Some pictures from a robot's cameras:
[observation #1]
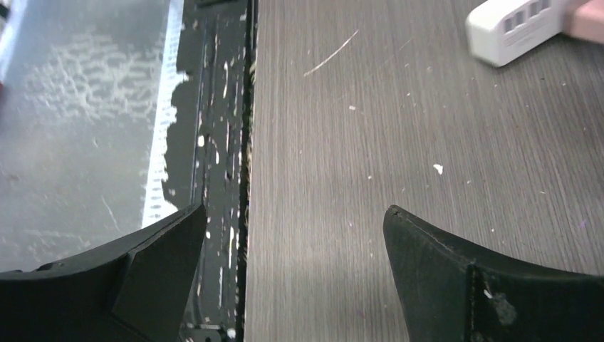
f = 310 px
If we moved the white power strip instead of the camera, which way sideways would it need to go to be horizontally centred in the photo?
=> left
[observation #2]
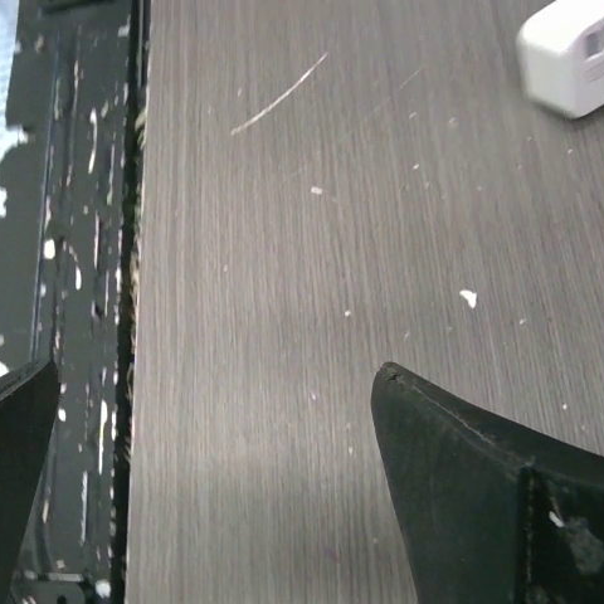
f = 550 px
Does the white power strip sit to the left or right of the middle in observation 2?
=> right
